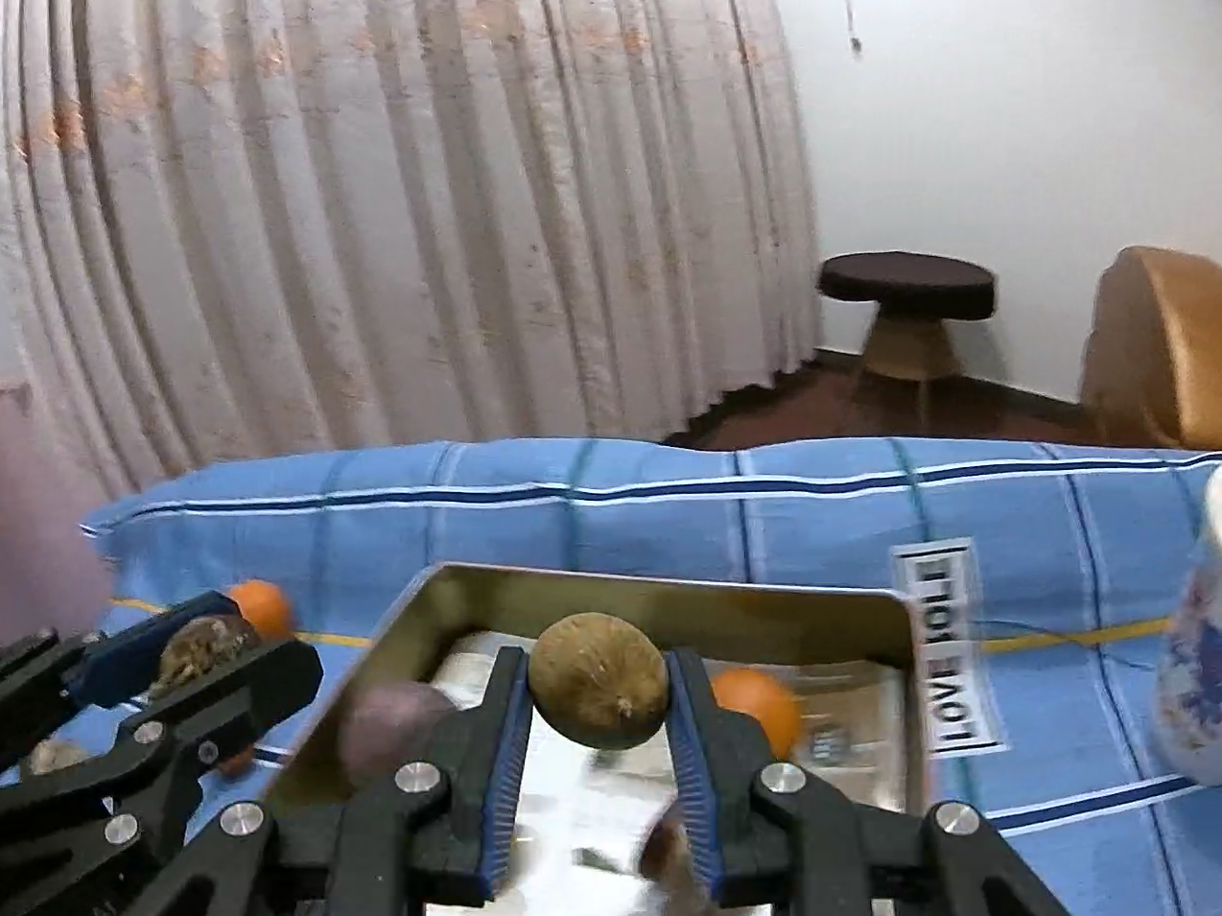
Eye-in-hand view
- With respect to the small round brown fruit located at [594, 672], where is the smaller oval orange fruit located at [742, 690] in depth from the camera: farther or closer?
= farther
- Is the small round brown fruit located at [594, 672] less broad than 0.041 m?
= yep
